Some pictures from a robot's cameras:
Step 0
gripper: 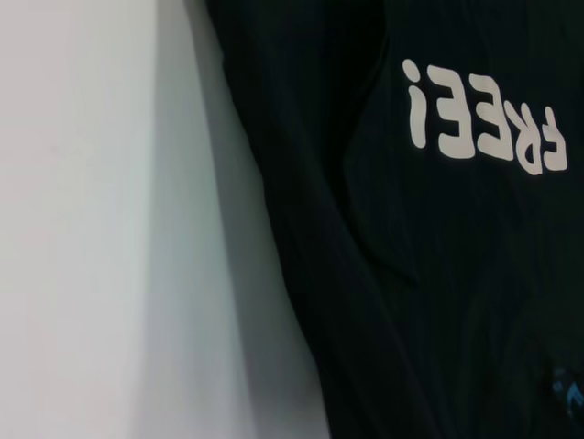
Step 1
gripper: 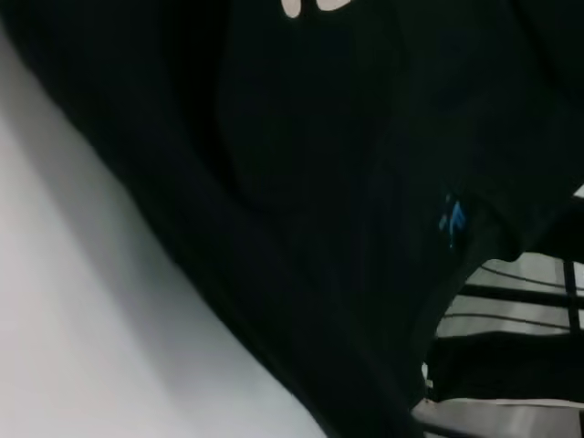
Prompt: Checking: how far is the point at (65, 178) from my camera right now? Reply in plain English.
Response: Roughly 154 mm.

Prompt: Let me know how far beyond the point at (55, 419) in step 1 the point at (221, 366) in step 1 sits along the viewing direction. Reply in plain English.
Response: 44 mm farther.

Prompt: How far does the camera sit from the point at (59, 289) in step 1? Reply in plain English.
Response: It's 153 mm away.

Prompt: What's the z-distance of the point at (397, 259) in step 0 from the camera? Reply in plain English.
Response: That's 257 mm.

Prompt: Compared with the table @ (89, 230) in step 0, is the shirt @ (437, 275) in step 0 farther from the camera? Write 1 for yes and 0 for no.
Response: 1

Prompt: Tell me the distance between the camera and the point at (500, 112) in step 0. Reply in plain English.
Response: Its depth is about 347 mm.

